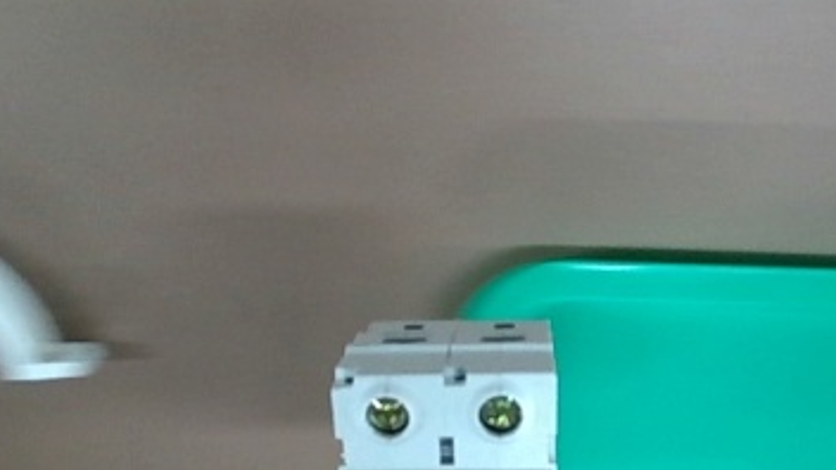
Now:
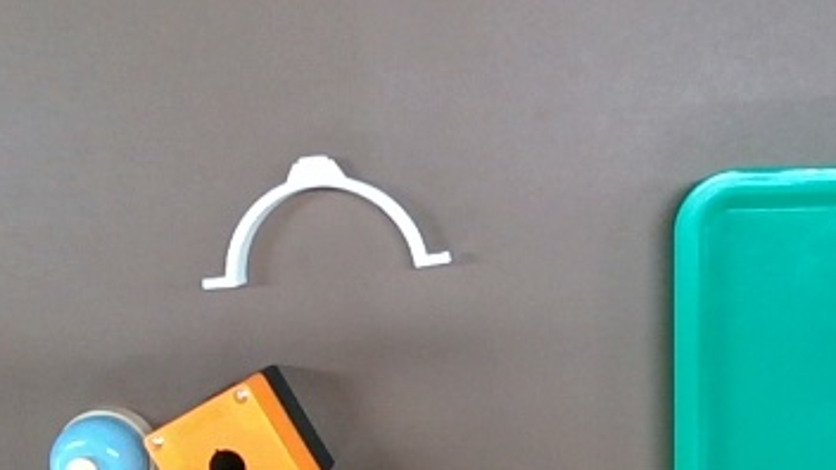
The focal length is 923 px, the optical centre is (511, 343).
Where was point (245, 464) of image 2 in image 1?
out of view
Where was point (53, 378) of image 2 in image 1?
out of view
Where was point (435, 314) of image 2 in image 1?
[77, 432]
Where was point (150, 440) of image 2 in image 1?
out of view
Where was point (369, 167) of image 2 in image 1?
out of view
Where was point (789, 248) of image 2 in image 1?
[657, 358]
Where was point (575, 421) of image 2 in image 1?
out of view
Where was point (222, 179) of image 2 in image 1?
out of view
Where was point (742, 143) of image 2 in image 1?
[591, 189]
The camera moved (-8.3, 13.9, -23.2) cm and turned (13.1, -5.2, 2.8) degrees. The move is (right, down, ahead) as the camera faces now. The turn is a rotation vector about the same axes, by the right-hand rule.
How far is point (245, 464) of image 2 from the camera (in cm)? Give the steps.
Match in image 1: out of view, so can't triangulate
Depth by eye ≈ 52.8 cm
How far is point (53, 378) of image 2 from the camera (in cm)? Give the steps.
Match in image 1: out of view, so can't triangulate
Depth by eye ≈ 59.1 cm
